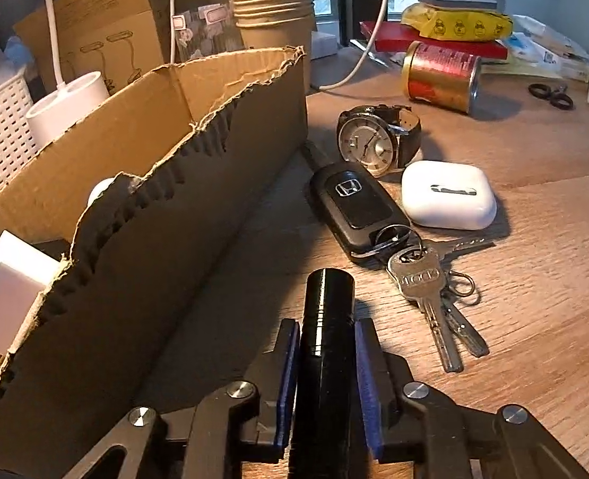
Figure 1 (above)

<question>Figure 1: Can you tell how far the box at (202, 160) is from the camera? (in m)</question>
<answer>0.126 m</answer>
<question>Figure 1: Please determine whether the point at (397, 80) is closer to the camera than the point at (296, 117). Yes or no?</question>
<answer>no</answer>
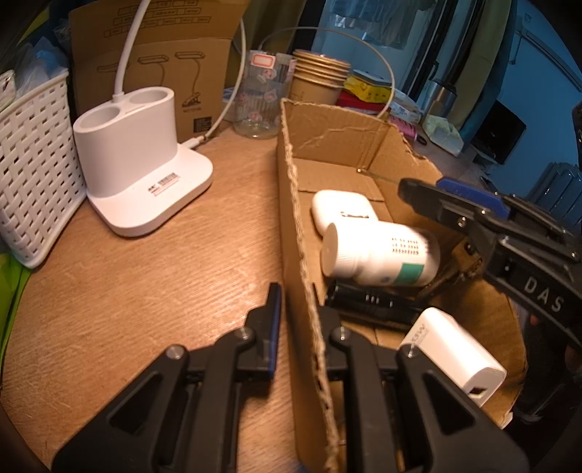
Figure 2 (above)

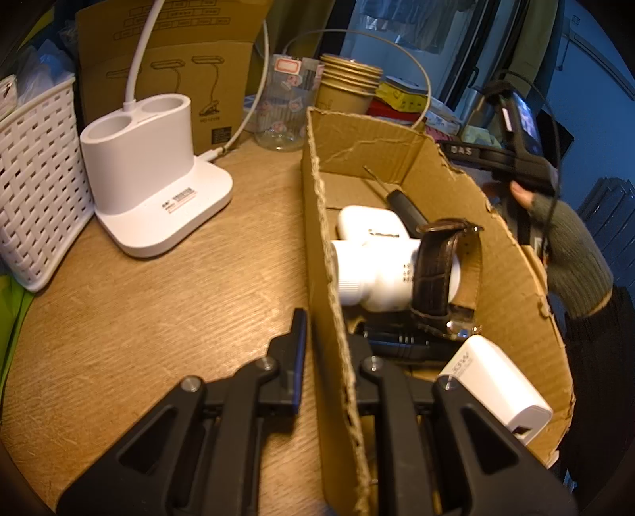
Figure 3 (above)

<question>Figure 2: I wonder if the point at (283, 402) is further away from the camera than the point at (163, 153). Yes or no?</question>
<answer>no</answer>
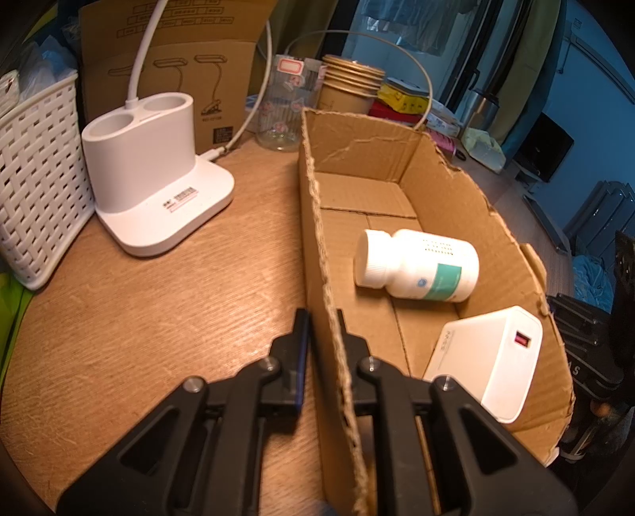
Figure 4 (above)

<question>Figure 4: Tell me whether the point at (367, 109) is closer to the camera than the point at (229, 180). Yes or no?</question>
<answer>no</answer>
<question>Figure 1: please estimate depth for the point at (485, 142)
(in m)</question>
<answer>0.217 m</answer>
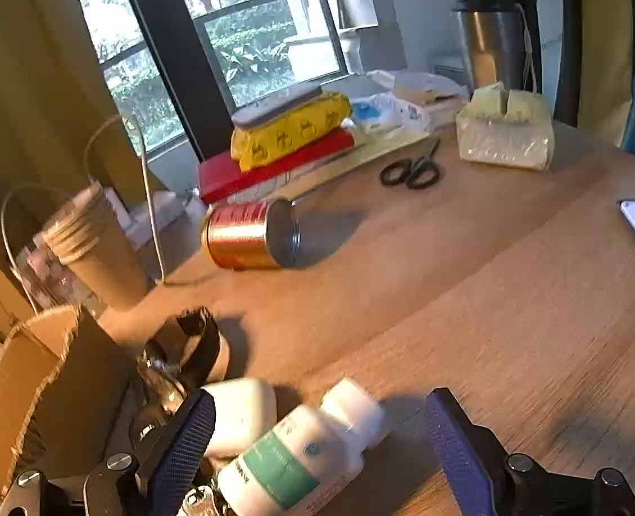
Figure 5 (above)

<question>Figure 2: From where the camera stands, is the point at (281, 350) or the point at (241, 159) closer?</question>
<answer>the point at (281, 350)</answer>
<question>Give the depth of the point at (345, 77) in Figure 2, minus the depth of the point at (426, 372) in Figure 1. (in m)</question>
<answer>0.100 m</answer>
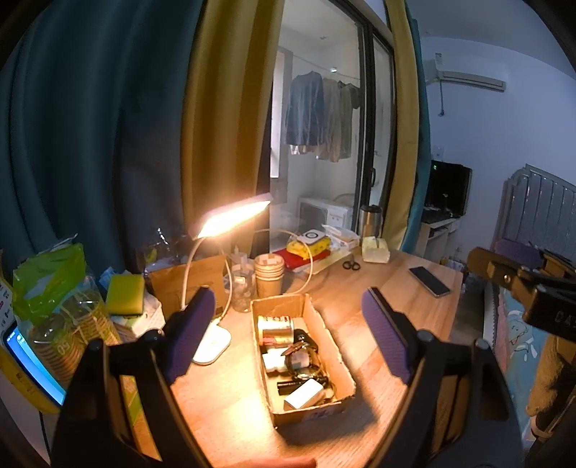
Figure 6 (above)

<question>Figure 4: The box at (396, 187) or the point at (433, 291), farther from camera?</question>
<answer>the box at (396, 187)</answer>
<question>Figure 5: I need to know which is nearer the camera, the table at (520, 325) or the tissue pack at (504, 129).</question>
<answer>the table</answer>
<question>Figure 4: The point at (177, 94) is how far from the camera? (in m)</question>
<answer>0.139 m</answer>
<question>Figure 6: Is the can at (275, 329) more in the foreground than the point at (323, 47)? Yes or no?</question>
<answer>yes</answer>
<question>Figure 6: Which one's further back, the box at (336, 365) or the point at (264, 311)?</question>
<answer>the point at (264, 311)</answer>
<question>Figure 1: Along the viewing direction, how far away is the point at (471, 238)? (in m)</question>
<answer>0.154 m</answer>
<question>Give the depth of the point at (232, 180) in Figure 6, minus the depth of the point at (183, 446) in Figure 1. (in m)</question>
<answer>0.493 m</answer>
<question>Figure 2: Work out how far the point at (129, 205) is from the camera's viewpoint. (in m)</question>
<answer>0.131 m</answer>
